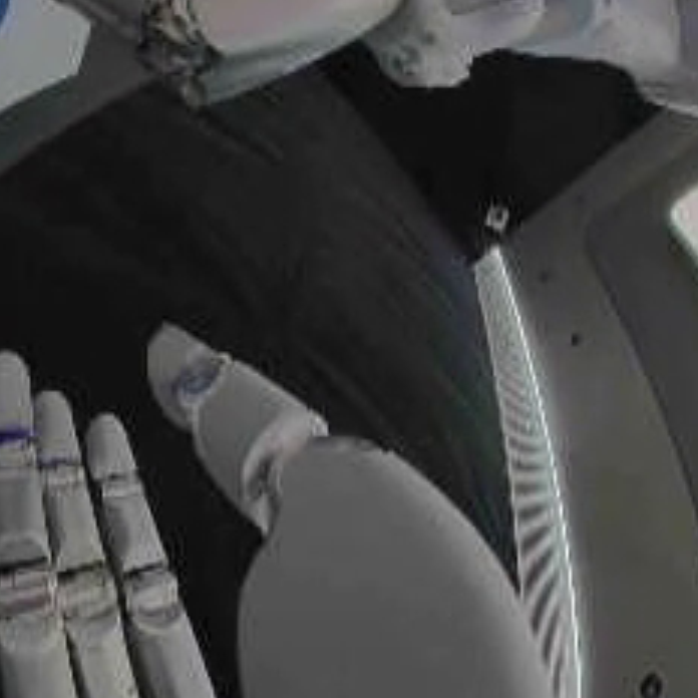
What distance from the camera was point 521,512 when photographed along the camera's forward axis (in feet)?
5.41

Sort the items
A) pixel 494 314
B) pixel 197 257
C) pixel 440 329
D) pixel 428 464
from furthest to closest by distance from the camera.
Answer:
pixel 494 314 > pixel 440 329 > pixel 428 464 > pixel 197 257

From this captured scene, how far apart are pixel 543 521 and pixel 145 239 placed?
1.68m

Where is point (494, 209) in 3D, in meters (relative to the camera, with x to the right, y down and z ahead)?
(1.058, -0.824, 2.926)

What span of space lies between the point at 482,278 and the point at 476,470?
156.3 cm

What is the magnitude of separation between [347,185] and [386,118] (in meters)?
1.14

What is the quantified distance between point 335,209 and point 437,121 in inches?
58.47

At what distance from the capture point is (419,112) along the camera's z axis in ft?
8.85

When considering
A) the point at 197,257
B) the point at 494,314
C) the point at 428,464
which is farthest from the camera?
the point at 494,314

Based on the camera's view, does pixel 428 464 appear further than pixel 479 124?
No

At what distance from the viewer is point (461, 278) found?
2577 millimetres

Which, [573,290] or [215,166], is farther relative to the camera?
[573,290]

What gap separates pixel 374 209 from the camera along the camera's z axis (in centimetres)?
195.9

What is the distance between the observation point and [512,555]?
1.56 m

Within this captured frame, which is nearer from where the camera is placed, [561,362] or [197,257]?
[197,257]

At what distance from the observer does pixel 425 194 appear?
2899 millimetres

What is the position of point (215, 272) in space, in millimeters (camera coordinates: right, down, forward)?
(-313, -158, 958)

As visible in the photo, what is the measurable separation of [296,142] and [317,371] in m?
0.97

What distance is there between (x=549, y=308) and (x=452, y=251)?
670mm

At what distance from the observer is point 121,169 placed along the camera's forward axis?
89.4cm

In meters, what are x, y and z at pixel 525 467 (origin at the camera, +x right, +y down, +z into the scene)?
(0.821, 0.383, 1.795)

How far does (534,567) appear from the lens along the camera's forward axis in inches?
58.62

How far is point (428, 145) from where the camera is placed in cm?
278.7
